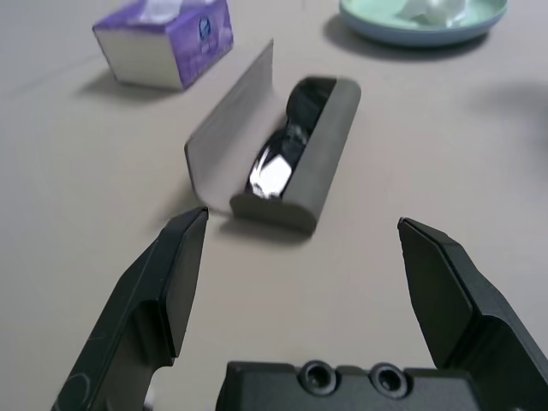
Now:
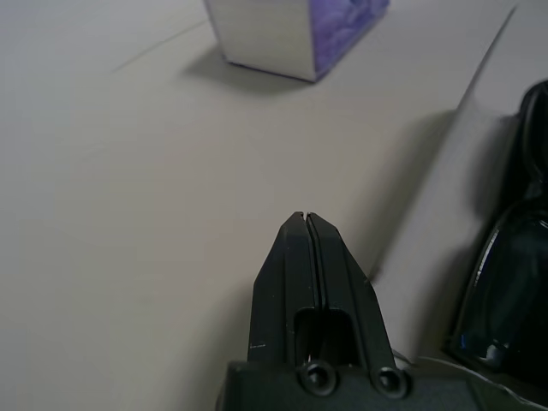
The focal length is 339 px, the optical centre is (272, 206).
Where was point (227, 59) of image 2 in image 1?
[117, 79]
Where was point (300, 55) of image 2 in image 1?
[170, 72]
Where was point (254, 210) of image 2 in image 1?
[145, 168]
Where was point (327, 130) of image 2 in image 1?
[193, 119]
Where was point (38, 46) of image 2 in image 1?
out of view
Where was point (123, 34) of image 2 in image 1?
[17, 64]
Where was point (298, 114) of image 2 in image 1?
[172, 111]
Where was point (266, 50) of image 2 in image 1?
[146, 70]
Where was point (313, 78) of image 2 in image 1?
[181, 87]
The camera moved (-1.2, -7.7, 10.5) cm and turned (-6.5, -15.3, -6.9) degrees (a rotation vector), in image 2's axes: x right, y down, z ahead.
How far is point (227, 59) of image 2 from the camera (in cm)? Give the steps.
Match in image 1: (117, 79)
Lens distortion: small
With the camera's turn undone = (117, 79) rotated by (6.5, 15.3, 6.9) degrees = (229, 32)
Parallax in y = 32 - 59 = -27 px
Pixels from centre = 32 - 206 = -174 px
Depth = (focal length × move down - pixels from centre × move ahead) / parallax = (339 × (-7.7) - (-174) × 10.5) / (-27) = (-2610.3 - (-1827)) / (-27) = -783.3 / (-27) = 29.0 cm
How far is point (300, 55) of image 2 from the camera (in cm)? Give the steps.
Match in image 1: (170, 72)
Lens distortion: small
With the camera's turn undone = (170, 72) rotated by (6.5, 15.3, 6.9) degrees = (280, 25)
Parallax in y = 25 - 55 = -30 px
Pixels from centre = 25 - 206 = -181 px
Depth = (focal length × move down - pixels from centre × move ahead) / parallax = (339 × (-7.7) - (-181) × 10.5) / (-30) = (-2610.3 - (-1900.5)) / (-30) = -709.8 / (-30) = 23.7 cm
